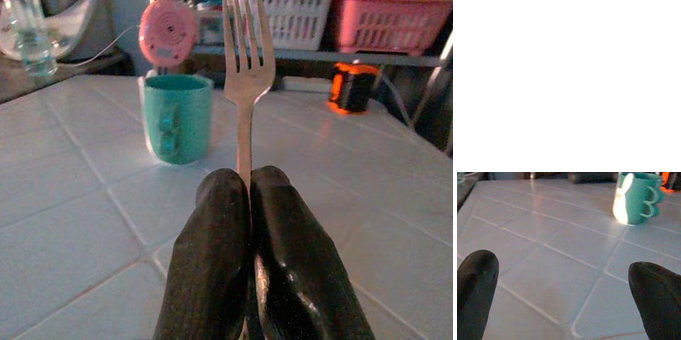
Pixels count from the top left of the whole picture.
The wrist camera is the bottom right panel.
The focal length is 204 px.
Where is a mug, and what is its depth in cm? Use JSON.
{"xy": [636, 197], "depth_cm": 36.6}
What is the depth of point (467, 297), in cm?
6.7
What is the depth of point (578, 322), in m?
0.194
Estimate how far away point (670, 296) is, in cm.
7.3
